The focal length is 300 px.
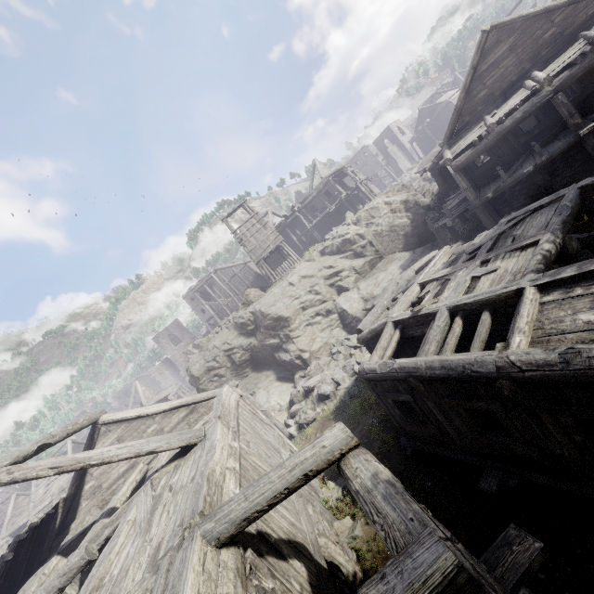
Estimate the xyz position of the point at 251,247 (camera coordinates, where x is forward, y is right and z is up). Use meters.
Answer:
(29.48, -4.47, 4.93)

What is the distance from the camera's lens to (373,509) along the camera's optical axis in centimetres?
335

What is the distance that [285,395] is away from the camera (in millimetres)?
18578

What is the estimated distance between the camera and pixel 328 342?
64.1 feet

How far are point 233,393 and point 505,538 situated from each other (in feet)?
32.5

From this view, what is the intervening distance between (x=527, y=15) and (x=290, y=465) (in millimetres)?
20635

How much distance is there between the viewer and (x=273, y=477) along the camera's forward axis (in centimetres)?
413

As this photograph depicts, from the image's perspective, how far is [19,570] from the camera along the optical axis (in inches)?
376

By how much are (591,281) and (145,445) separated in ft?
34.8

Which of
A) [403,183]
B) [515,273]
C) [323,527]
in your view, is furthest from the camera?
[403,183]

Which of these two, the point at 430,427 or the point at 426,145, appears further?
the point at 426,145

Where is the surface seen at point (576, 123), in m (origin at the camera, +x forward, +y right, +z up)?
(12.54, 11.81, 7.31)

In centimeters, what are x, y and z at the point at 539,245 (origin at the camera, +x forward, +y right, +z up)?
(716, 585, 124)

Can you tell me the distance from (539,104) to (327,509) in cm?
1832

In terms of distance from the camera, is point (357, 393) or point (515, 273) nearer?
point (515, 273)

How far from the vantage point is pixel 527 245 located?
25.6 feet

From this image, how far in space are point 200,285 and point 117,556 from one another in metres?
45.0

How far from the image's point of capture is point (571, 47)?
41.7 ft

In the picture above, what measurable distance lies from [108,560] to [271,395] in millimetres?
13558

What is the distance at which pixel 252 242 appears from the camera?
29484mm

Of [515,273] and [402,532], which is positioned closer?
[402,532]

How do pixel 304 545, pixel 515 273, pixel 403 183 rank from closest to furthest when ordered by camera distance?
pixel 304 545 < pixel 515 273 < pixel 403 183

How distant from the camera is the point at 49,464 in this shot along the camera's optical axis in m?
7.55
